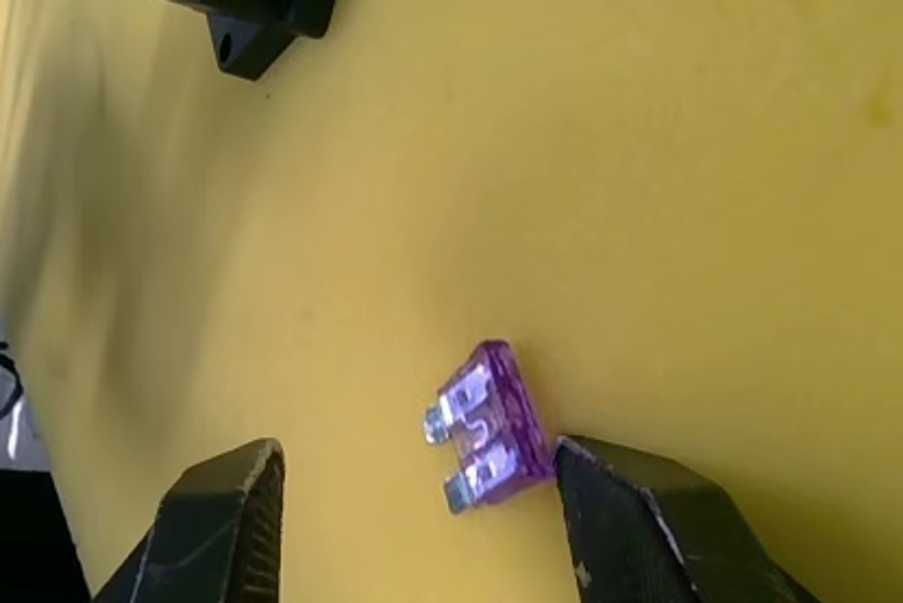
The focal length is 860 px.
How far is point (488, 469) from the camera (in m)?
0.107
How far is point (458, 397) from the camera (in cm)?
11.3
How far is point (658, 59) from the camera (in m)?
0.093
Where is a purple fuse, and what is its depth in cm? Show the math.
Location: (495, 421)
Edge pixels: (457, 370), (509, 495)
Size in pixels = √((509 − 457)² + (495 − 370)²) = 135 px
True size ≈ 1.8 cm
Distance = focal length × true size ÷ size in pixels = 860 × 1.8 ÷ 135 = 11.5 cm
